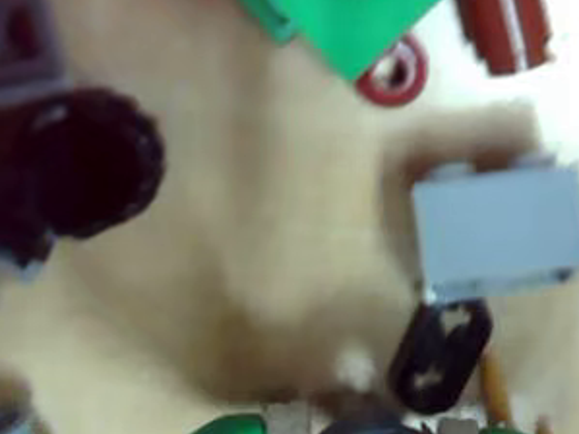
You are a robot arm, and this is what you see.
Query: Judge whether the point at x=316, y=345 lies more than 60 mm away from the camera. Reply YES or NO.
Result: YES
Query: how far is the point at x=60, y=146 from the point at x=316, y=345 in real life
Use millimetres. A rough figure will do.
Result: 36
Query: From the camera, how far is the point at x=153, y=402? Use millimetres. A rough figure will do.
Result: 81
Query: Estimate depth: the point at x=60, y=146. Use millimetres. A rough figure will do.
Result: 69
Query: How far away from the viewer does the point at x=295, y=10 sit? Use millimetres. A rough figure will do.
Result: 64
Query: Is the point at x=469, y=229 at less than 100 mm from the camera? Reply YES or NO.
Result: YES
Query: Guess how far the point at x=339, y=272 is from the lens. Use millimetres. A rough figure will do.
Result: 78
